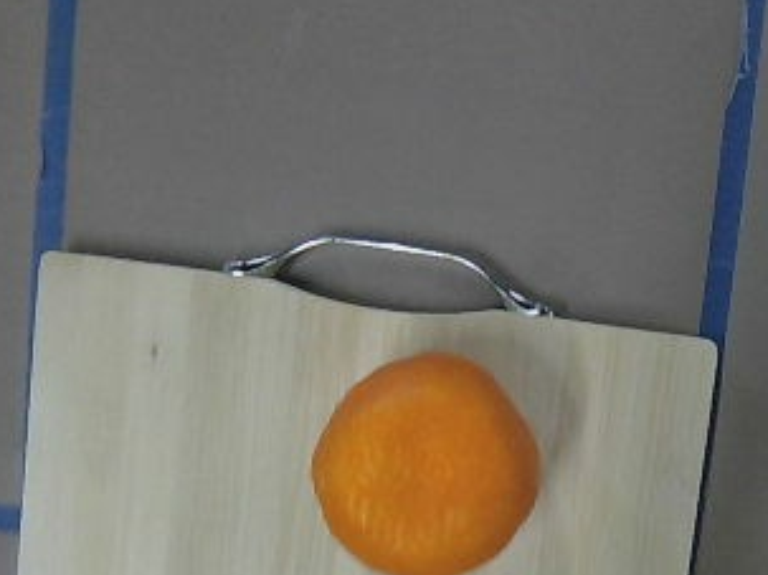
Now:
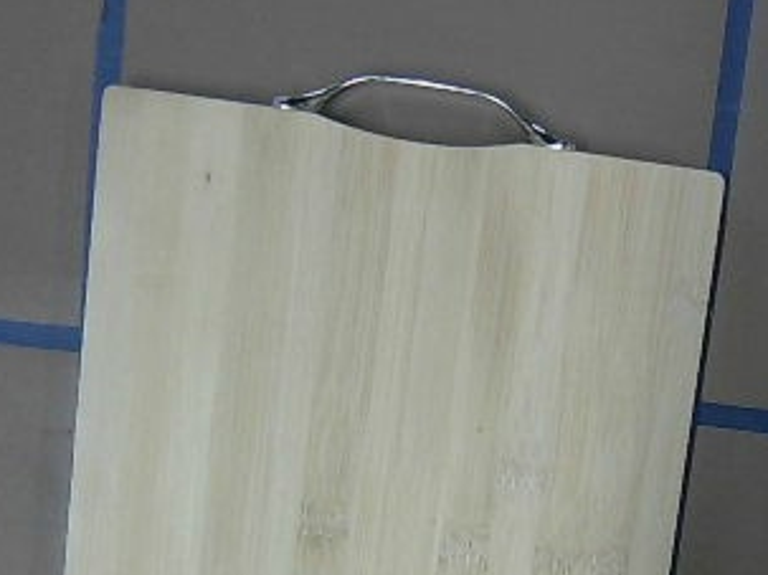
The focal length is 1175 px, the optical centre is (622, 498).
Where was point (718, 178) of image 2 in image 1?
[710, 346]
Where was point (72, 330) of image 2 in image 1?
[12, 511]
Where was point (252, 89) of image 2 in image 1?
[203, 252]
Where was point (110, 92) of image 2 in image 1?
[48, 259]
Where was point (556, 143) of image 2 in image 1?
[533, 308]
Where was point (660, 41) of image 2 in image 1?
[646, 199]
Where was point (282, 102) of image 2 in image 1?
[234, 268]
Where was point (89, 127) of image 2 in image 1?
[28, 296]
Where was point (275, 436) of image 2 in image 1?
out of view
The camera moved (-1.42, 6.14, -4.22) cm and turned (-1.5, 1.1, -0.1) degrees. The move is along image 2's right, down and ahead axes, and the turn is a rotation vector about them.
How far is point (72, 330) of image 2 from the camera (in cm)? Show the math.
In image 1: (12, 511)
Lens distortion: small
Without the rotation = (12, 511) rotated by (1.5, -1.1, 0.1) degrees = (-17, 479)
Disparity in y = 479 - 330 = 149 px
Pixels from centre = 479 - 498 = -19 px
Depth = (focal length * move down - pixels from centre * move ahead) / disparity = (1175 * 6.14 - (-19) * (-4.22)) / 149 = (7214.5 - 80.18) / 149 = 7134.32 / 149 = 47.9 cm
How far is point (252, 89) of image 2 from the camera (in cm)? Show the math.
In image 1: (203, 252)
Lens distortion: small
Without the rotation = (203, 252) rotated by (1.5, -1.1, 0.1) degrees = (175, 217)
Disparity in y = 217 - 89 = 128 px
Pixels from centre = 217 - 498 = -281 px
Depth = (focal length * move down - pixels from centre * move ahead) / disparity = (1175 * 6.14 - (-281) * (-4.22)) / 128 = (7214.5 - 1185.82) / 128 = 6028.68 / 128 = 47.1 cm
